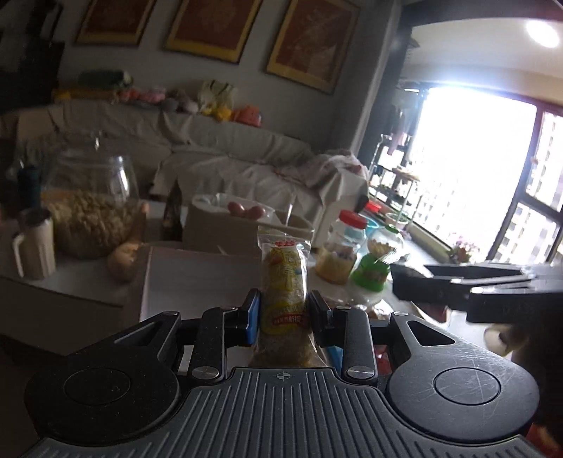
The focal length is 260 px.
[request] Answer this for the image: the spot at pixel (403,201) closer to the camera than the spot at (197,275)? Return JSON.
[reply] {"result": false}
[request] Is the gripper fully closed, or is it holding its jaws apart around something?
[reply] Apart, around something
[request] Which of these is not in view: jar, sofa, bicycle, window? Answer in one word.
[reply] Bicycle
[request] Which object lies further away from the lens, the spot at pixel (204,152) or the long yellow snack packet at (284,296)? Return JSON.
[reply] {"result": "spot at pixel (204,152)"}
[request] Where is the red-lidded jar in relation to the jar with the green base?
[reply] Next to it, on the left
